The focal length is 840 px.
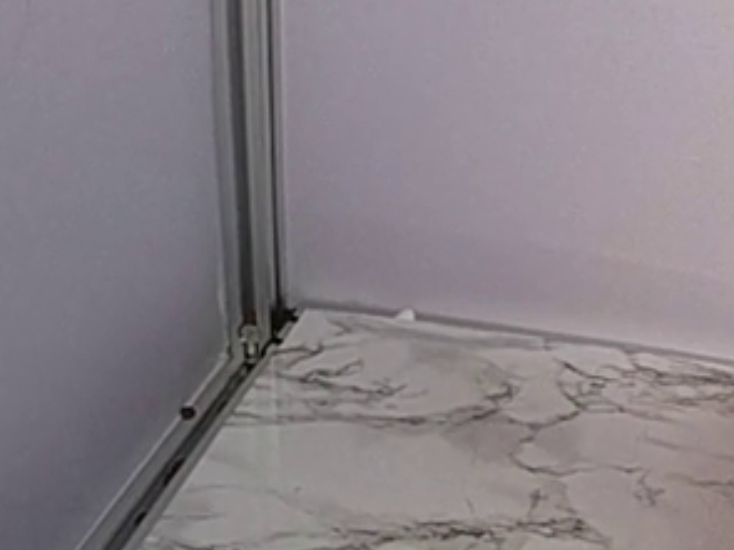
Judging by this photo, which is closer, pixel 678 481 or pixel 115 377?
pixel 678 481

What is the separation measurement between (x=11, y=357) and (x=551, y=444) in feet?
0.766

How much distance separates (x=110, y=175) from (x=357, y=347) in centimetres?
16.1

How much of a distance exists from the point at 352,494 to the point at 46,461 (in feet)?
0.425

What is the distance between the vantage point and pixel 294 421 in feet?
1.252

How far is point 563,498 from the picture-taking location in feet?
1.087

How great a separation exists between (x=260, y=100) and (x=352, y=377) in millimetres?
175

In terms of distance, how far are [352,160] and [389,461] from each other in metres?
0.207

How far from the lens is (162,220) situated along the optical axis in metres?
0.428

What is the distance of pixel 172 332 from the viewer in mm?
444

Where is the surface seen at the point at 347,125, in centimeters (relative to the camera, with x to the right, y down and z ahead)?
(-1.1, -8.8, 49.0)

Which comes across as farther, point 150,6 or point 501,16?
point 501,16

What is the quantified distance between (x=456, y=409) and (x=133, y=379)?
159 millimetres

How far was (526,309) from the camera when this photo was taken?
1.654ft

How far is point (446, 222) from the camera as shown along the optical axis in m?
0.498

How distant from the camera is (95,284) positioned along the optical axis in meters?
0.364

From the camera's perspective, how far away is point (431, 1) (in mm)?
451

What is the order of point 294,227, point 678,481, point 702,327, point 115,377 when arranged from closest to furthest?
point 678,481 → point 115,377 → point 702,327 → point 294,227

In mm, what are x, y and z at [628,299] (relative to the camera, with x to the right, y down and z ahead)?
(155, 12, 485)

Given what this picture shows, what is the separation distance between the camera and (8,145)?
0.292m

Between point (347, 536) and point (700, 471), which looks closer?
point (347, 536)

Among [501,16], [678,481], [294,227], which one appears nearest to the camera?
[678,481]

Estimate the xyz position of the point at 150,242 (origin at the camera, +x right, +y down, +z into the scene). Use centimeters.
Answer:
(-10.8, -1.8, 41.4)
